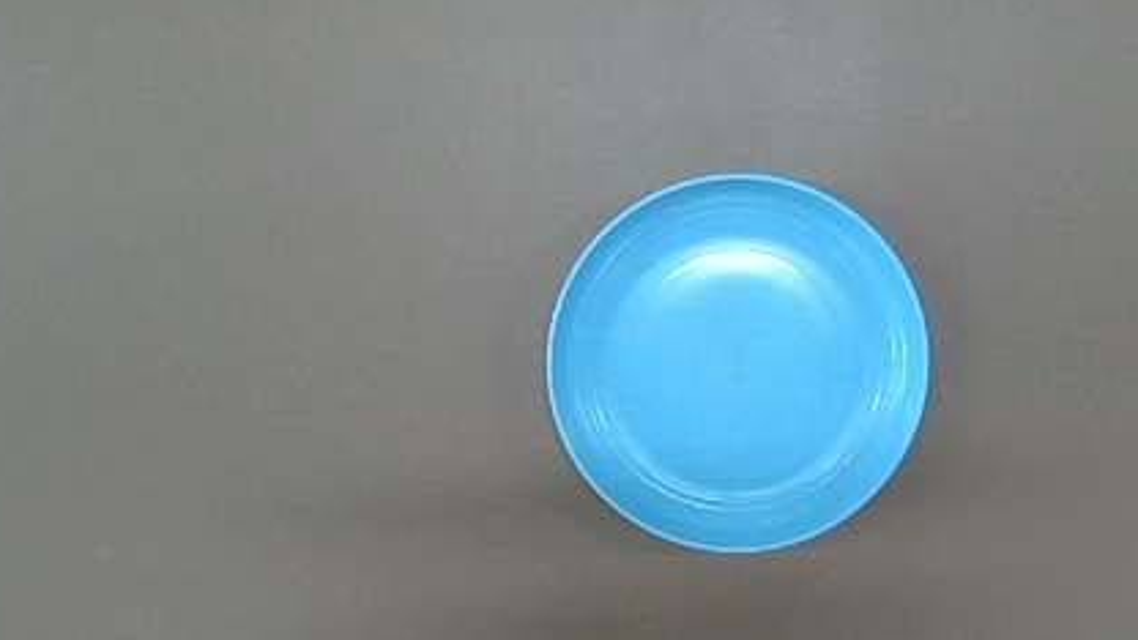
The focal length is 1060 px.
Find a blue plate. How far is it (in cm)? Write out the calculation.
Location: (737, 348)
Edge pixels: (548, 363), (928, 363)
Span in pixels = 928 - 548 = 380 px
Actual span ≈ 19.6 cm
Depth = focal length × actual span / span in pixels = 1060 × 19.6 / 380 = 54.7 cm
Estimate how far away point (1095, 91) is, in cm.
54.6
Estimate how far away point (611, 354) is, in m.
0.562
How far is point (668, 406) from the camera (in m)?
0.568
